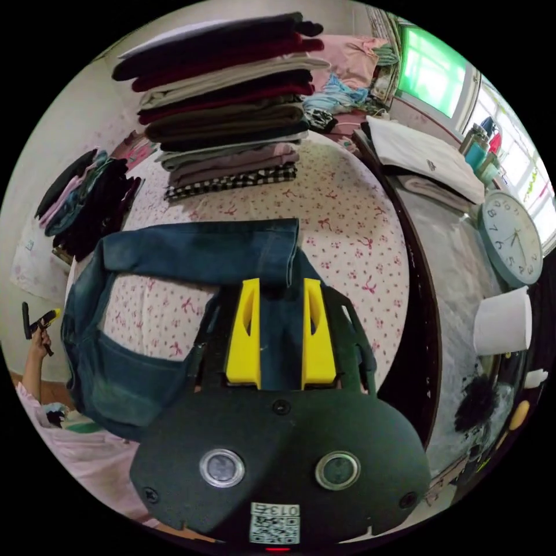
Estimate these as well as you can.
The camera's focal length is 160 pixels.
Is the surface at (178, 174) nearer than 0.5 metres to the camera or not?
yes

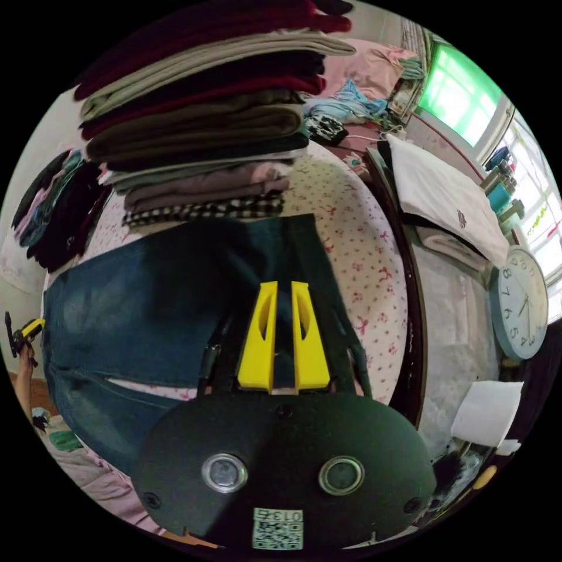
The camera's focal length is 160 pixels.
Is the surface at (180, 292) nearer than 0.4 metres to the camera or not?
yes

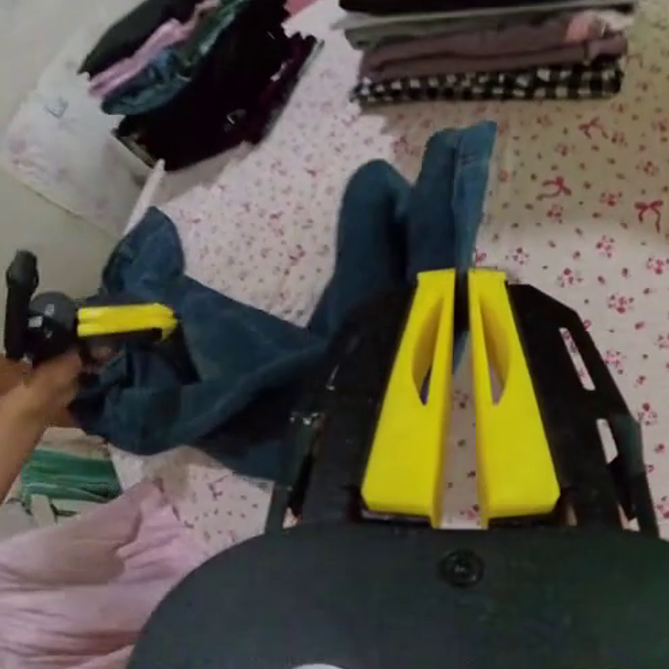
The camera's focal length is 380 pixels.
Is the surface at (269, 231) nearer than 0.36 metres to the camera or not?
no

